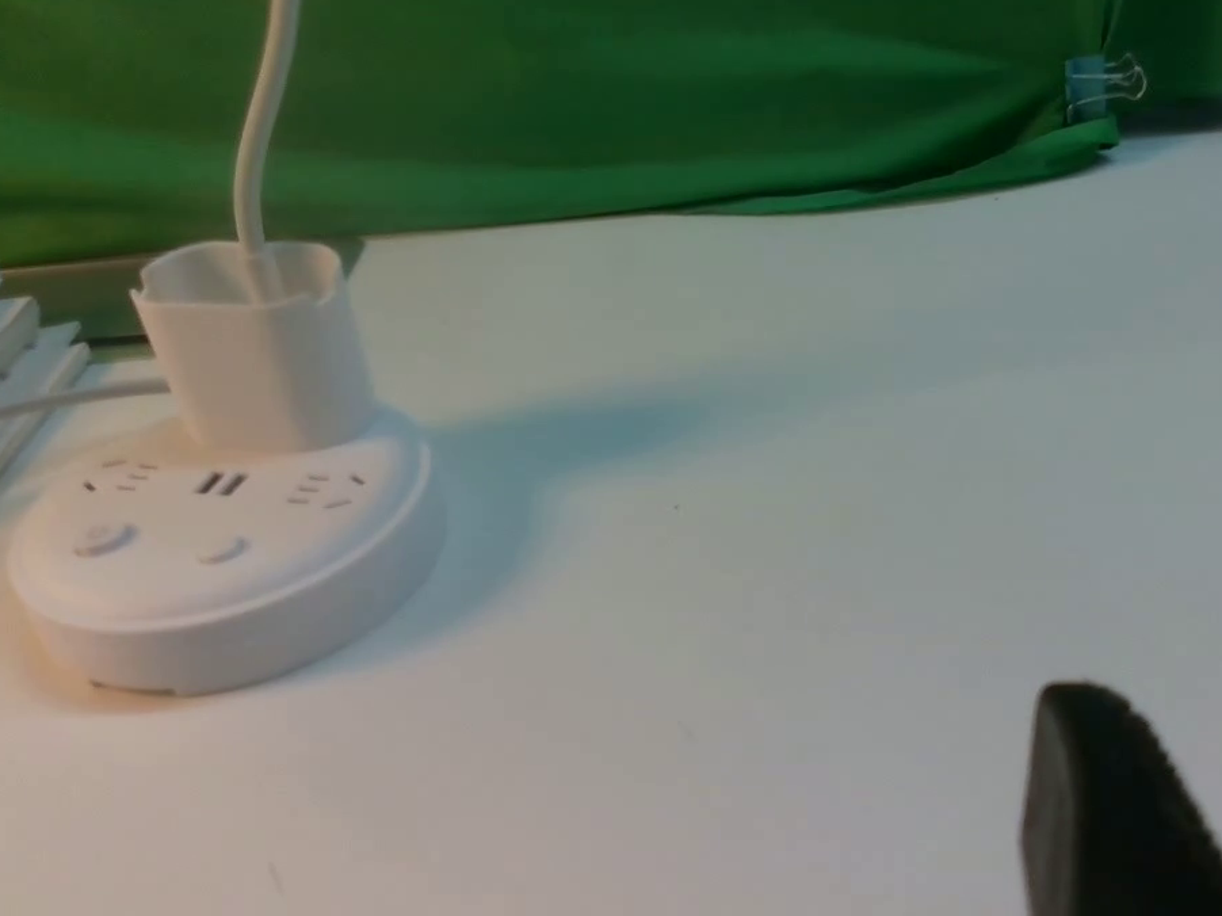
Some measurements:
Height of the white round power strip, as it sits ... 0.035 metres
